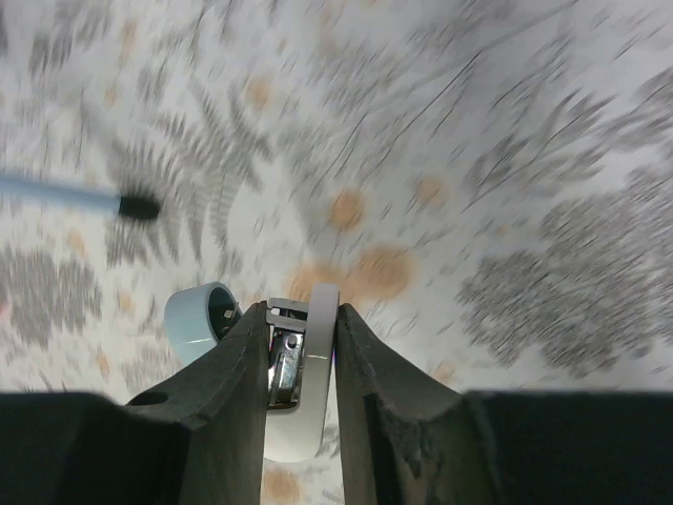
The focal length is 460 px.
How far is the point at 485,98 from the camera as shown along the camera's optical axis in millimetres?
214

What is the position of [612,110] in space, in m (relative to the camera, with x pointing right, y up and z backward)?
(0.116, 0.060, -0.199)

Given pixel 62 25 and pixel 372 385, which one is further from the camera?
pixel 62 25

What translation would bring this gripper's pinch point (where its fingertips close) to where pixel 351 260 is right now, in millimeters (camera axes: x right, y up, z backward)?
(19, 16, -105)

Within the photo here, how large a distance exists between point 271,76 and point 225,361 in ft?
0.632

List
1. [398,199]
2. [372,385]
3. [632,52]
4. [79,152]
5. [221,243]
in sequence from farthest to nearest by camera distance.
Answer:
[79,152] → [221,243] → [398,199] → [632,52] → [372,385]

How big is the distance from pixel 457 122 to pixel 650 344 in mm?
134

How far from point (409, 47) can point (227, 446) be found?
0.672 ft

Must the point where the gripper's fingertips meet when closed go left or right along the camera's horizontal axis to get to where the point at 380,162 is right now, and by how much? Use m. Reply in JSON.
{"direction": "right", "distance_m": 0.033}

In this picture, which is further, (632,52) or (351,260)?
(351,260)

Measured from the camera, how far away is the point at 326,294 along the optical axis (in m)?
0.142

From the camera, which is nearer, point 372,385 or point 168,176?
point 372,385

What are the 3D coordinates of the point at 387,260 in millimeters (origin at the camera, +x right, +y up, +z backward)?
(27, -4, -247)

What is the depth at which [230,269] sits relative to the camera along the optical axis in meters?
0.281

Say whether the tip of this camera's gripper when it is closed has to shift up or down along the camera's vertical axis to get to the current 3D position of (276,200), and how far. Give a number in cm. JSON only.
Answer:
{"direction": "up", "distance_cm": 5.0}

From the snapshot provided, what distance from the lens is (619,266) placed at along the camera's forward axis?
0.212m

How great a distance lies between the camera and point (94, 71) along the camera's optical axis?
283 millimetres

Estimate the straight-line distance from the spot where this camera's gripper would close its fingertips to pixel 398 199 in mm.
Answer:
109

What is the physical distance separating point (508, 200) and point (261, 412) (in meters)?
0.162

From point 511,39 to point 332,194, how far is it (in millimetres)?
109

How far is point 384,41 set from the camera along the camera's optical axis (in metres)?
0.223

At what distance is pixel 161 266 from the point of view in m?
0.300

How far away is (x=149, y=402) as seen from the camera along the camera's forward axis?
0.070 meters

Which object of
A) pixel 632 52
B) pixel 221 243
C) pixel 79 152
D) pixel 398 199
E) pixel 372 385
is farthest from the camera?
pixel 79 152

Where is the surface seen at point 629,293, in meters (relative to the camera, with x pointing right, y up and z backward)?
(0.132, -0.018, -0.213)

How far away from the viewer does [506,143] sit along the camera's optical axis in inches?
8.48

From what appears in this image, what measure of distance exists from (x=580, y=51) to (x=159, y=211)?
0.243 metres
